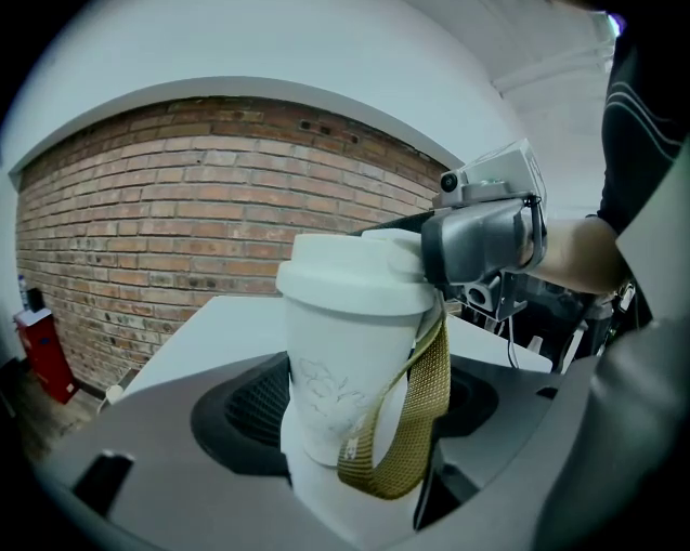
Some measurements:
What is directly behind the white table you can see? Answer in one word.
Wall

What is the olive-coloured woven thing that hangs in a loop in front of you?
It is a carrying strap.

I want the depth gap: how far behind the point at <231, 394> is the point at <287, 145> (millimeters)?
404 mm

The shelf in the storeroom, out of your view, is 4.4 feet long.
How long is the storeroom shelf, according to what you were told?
4.4 feet

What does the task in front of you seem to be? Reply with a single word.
Grasping

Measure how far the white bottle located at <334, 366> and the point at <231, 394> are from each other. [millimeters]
40 mm

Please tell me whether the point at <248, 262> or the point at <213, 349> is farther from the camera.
the point at <248, 262>

